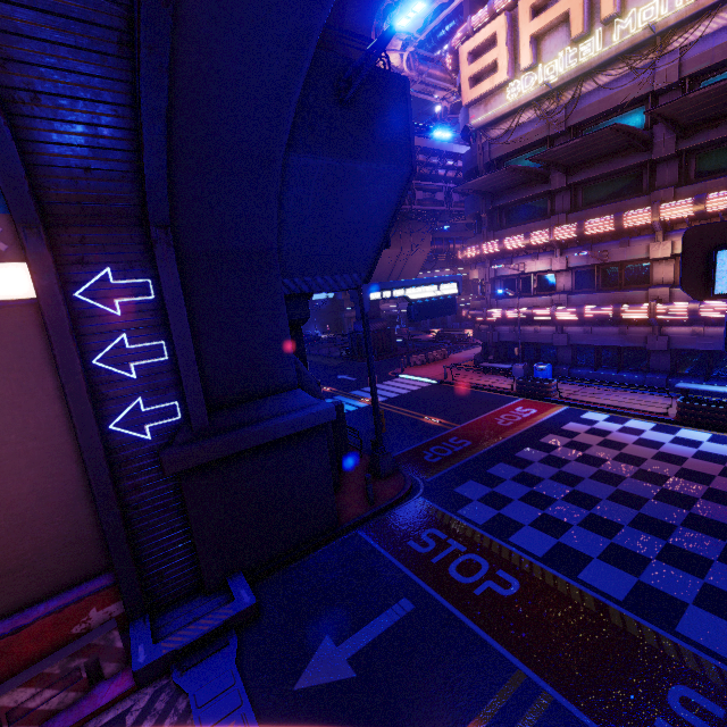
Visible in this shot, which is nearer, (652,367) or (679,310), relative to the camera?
(679,310)

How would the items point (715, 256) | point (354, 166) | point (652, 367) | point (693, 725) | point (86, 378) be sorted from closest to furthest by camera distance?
point (715, 256)
point (693, 725)
point (86, 378)
point (354, 166)
point (652, 367)

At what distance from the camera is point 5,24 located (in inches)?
181

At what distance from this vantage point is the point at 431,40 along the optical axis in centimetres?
5662

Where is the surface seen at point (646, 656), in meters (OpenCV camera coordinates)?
(5.22, 5.39, 6.70)

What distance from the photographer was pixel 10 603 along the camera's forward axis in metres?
7.61

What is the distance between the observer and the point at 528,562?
362 inches

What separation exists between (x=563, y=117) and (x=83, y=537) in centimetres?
2784

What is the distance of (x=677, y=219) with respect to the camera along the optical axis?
56.6 feet

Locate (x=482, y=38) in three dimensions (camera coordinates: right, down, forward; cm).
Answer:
(707, -1939, 2166)

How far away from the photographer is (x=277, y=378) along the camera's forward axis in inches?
397

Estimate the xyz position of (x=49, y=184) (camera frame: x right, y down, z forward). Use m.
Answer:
(-5.66, -3.22, 6.55)

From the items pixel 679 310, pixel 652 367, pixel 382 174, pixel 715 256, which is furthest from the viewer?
pixel 652 367

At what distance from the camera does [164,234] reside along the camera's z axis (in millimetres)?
7863

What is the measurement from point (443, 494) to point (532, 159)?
55.9 feet

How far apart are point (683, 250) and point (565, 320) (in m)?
20.0

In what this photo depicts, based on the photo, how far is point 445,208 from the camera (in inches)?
1398

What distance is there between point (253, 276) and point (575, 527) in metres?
11.2

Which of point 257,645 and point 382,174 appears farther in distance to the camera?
point 382,174

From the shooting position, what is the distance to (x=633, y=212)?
59.6 feet

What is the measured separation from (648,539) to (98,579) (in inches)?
535

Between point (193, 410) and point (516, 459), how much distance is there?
1193 centimetres

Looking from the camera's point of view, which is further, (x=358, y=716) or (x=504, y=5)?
(x=504, y=5)
